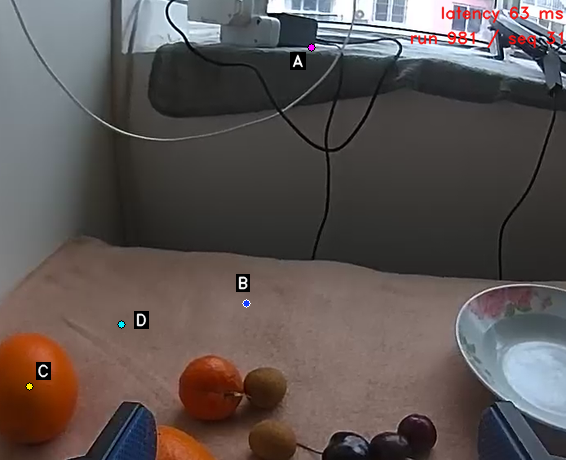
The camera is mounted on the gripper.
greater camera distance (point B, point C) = point B
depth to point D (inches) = 15
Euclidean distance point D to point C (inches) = 5
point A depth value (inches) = 23
